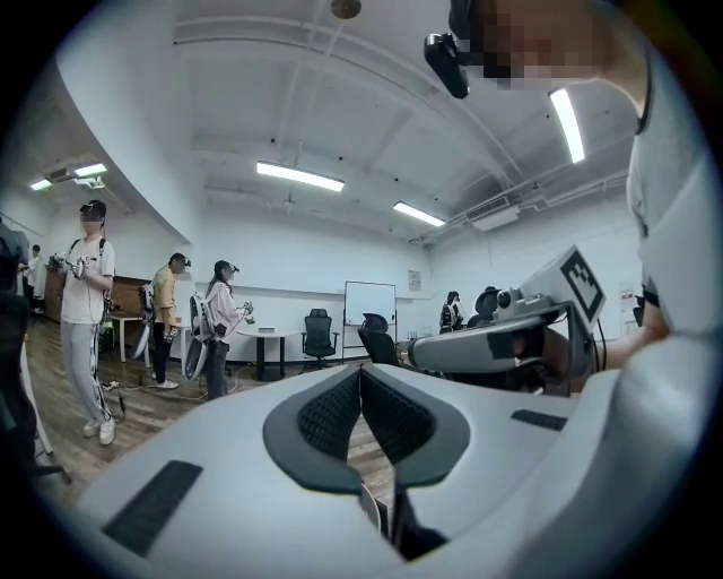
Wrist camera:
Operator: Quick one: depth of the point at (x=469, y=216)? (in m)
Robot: 2.74 m
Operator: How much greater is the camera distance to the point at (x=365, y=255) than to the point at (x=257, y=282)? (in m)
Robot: 0.93 m
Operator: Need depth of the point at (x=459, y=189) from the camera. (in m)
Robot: 2.62 m
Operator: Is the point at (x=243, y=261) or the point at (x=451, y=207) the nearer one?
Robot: the point at (x=243, y=261)
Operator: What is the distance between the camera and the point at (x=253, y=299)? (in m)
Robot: 2.68 m
